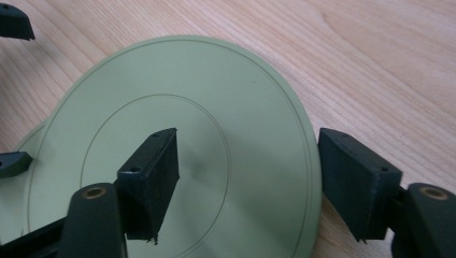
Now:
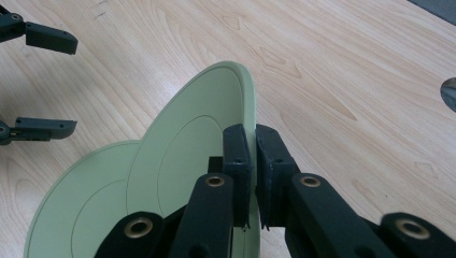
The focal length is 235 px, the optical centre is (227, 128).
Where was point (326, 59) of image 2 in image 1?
out of view
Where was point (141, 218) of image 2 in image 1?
on the gripper
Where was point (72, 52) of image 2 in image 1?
moved
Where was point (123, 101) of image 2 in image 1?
[79, 49]
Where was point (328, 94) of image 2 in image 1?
out of view
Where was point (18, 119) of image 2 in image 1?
moved
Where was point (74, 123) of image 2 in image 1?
moved
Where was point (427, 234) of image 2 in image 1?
on the gripper
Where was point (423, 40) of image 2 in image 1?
out of view
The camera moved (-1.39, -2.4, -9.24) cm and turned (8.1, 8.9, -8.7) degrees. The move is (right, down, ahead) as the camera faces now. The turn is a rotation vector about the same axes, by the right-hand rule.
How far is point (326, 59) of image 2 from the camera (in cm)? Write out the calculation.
Same point in image 1: out of view, so can't triangulate
Depth ≈ 26.6 cm
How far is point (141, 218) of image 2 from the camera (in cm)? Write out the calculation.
Same point in image 1: it moves with the camera, so can't triangulate
Depth ≈ 5.9 cm
